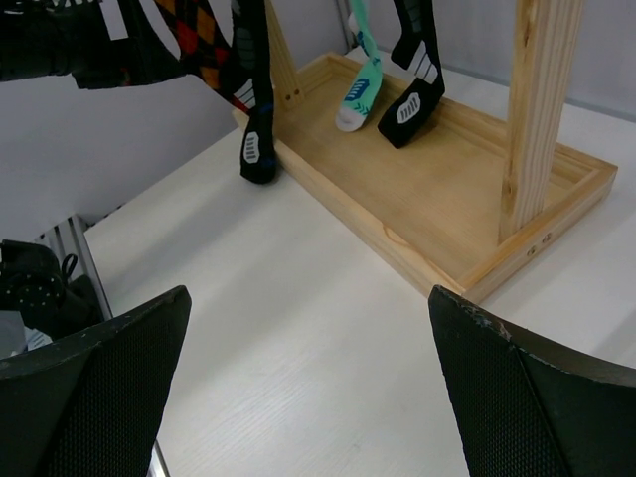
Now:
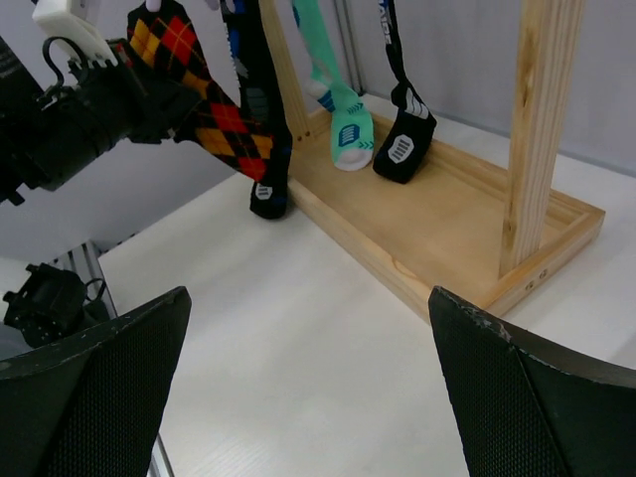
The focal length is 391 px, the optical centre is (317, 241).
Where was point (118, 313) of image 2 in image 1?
[106, 289]
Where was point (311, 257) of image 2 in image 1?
[301, 225]
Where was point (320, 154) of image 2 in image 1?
[311, 114]
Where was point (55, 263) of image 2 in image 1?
[40, 240]
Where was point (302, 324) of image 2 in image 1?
[291, 296]
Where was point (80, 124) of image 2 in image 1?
moved
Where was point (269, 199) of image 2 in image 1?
[258, 162]
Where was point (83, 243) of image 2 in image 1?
[69, 218]
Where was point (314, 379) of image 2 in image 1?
[303, 353]
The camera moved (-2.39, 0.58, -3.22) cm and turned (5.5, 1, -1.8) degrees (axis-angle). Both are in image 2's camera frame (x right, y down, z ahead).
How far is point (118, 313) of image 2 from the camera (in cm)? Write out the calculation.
Match in image 1: (106, 289)
Lens distortion: small
With the camera's turn undone = (106, 289) rotated by (-5.5, -1, 1.8) degrees = (92, 321)
Shift in x = 92 - 118 = -26 px
Pixels from centre = 92 - 317 = -225 px
Depth = (focal length × move right - pixels from centre × move ahead) / shift = (391 × (-2.39) - (-225) × (-3.22)) / (-26) = (-934.49 - 724.5) / (-26) = -1658.99 / (-26) = 63.8 cm
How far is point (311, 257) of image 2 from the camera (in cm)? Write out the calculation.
Match in image 1: (301, 225)
Lens distortion: small
With the camera's turn undone = (301, 225) rotated by (-5.5, -1, 1.8) degrees = (294, 262)
Shift in x = 294 - 311 = -17 px
Pixels from centre = 294 - 317 = -23 px
Depth = (focal length × move right - pixels from centre × move ahead) / shift = (391 × (-2.39) - (-23) × (-3.22)) / (-17) = (-934.49 - 74.06) / (-17) = -1008.55 / (-17) = 59.3 cm
